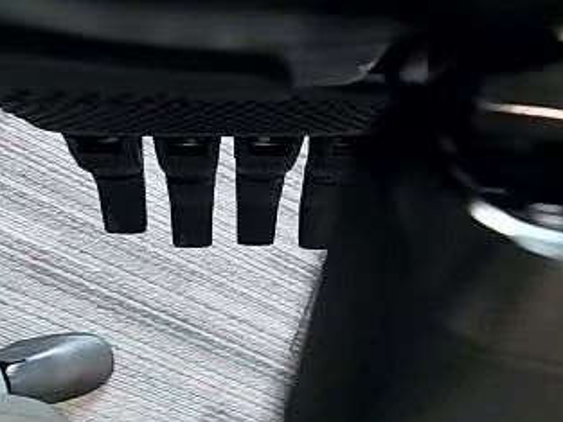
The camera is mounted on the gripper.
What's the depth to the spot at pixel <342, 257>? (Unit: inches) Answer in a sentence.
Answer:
I'd estimate 3.0 inches.
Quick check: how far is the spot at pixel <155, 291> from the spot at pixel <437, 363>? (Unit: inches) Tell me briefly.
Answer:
Best guess: 22.3 inches.
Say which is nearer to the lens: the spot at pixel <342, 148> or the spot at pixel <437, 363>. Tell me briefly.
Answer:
Looks like the spot at pixel <437, 363>.
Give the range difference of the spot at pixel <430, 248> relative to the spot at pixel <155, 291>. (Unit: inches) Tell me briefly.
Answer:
-21.2 inches, approximately.
